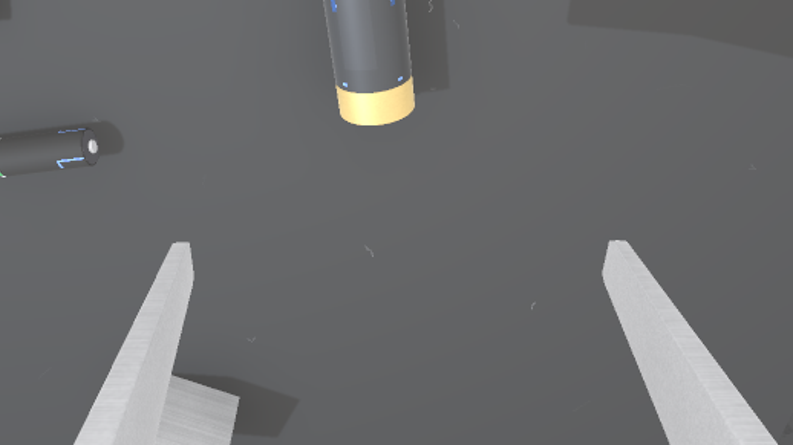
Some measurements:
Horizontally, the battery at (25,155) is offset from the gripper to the left.
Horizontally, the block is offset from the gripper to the left.
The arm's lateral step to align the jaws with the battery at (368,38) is 0.3 centimetres left.
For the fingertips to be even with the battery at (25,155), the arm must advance 11.9 centimetres.
